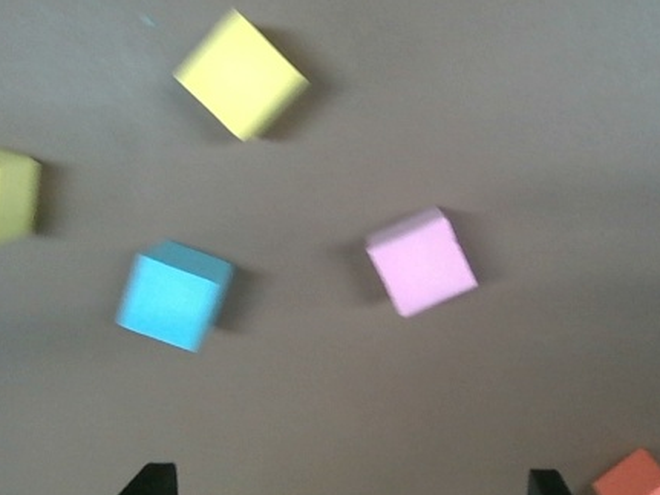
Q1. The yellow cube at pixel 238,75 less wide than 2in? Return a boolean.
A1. false

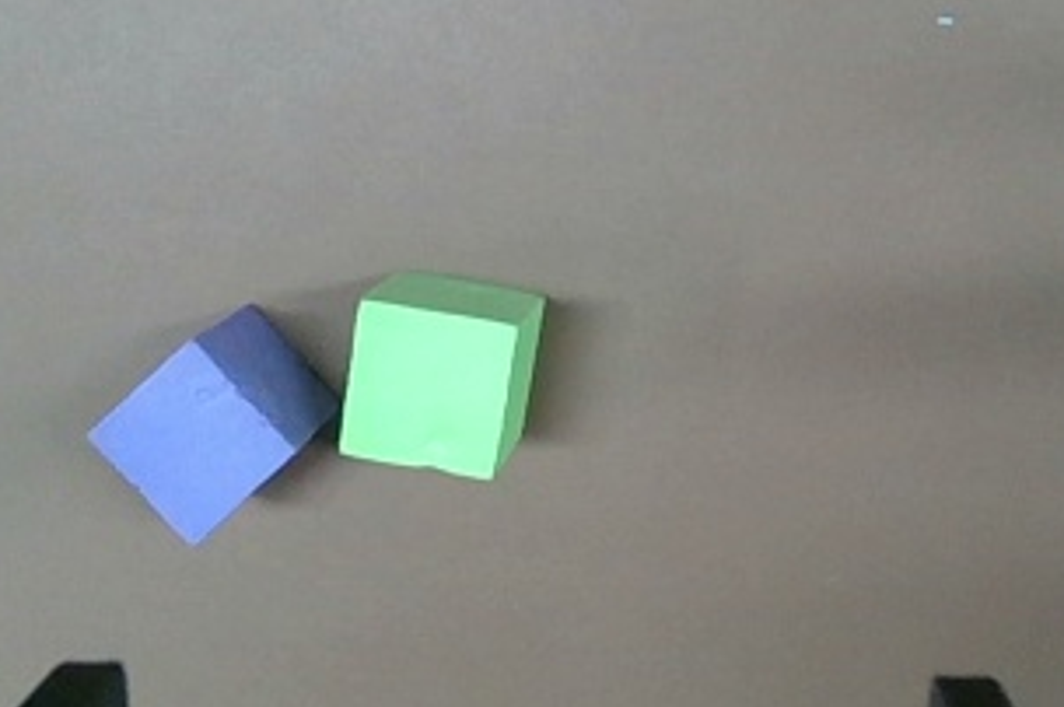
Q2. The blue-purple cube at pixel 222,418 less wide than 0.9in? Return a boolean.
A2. false

